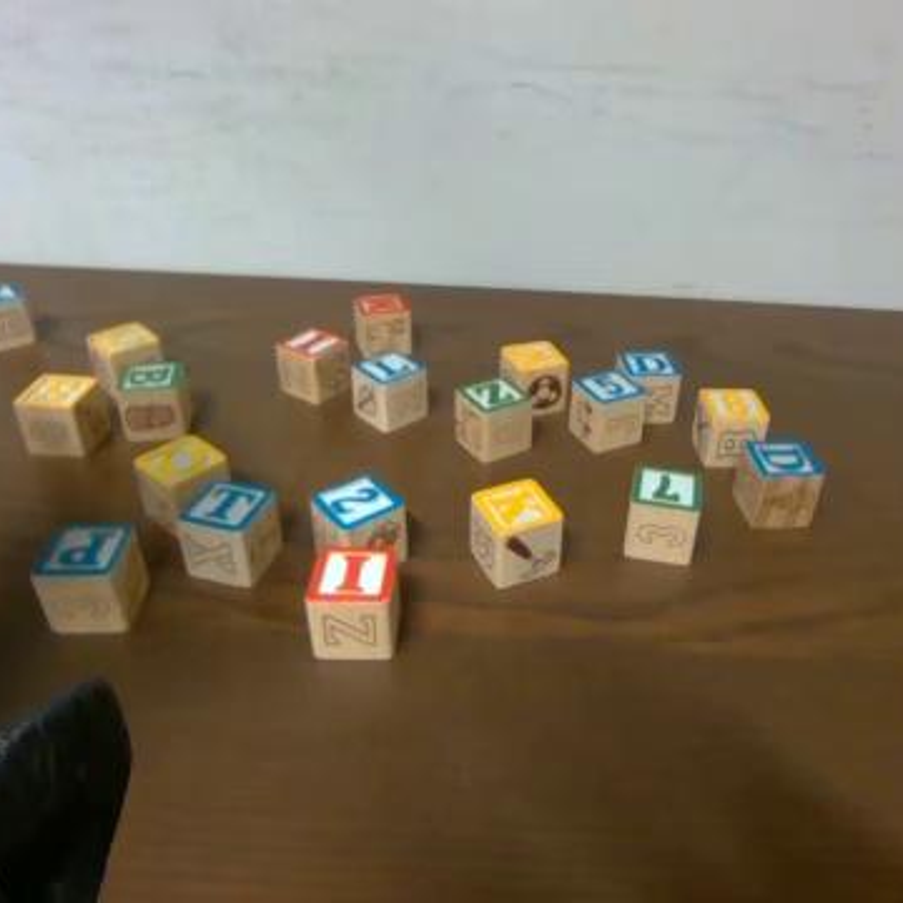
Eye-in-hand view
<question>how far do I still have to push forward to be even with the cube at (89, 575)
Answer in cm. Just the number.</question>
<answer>17.5</answer>
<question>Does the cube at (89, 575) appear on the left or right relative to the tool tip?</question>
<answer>left</answer>
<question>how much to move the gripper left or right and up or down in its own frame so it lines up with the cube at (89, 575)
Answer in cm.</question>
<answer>15.8 left, 9.3 down</answer>
